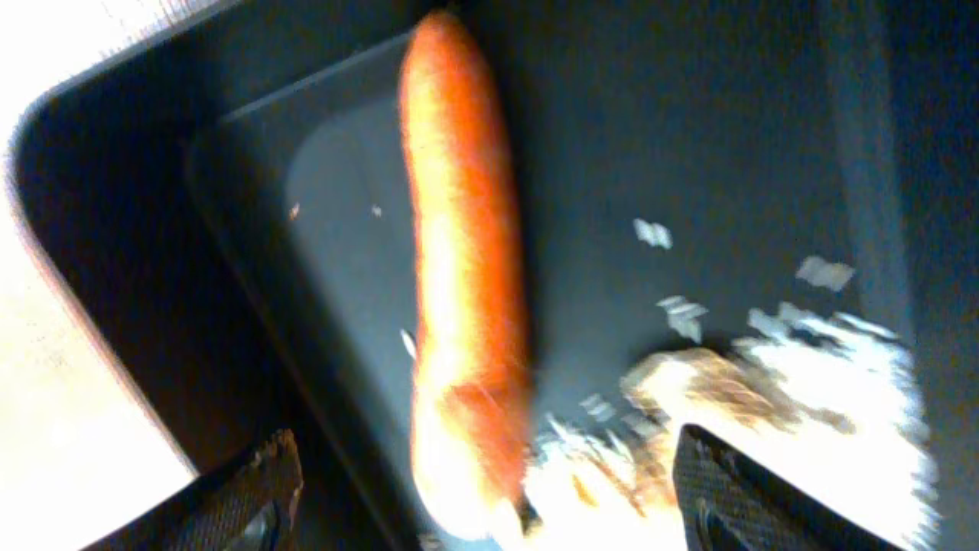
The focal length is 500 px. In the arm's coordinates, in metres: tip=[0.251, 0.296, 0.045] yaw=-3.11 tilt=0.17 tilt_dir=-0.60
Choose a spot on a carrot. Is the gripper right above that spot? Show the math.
Carrot: pixel (470, 407)
Where the gripper would land: (506, 353)
Error right in the picture ≈ -0.008 m
Error up in the picture ≈ -0.014 m
Picture right, in the arm's axes = (cos(yaw), sin(yaw)) = (cos(-3.11), sin(-3.11)) = (-1.000, -0.032)
Picture up, in the arm's axes = (-sin(yaw), cos(yaw)) = (0.032, -1.000)
Move = error right * picture right + error up * picture up = -0.008 * (-1.000, -0.032) + (-0.014) * (0.032, -1.000) = (0.008, 0.014) m
Target = tip + move = (0.251, 0.296) + (0.008, 0.014) = (0.259, 0.310) m
Length of the move = sqrt(0.008^2 + 0.014^2) = 0.016 m
Lined up (within 0.02 m)? 0.016 < 0.02, so yes
